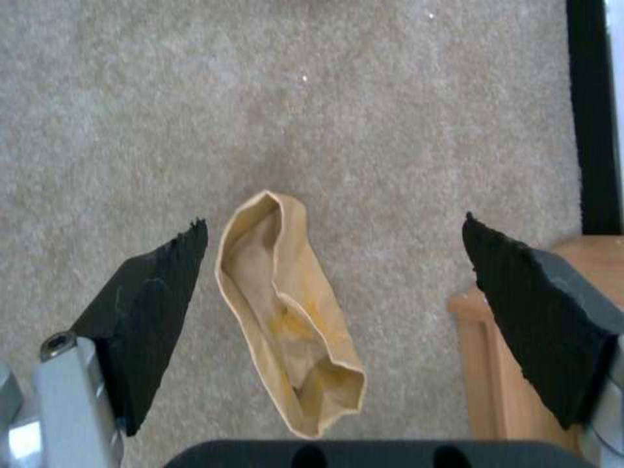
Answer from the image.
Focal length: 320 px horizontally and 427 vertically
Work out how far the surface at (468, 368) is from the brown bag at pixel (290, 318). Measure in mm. 252
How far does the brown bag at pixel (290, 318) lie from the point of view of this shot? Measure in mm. 337
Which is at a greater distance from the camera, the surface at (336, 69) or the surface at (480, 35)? surface at (480, 35)
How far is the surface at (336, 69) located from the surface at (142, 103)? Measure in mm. 205
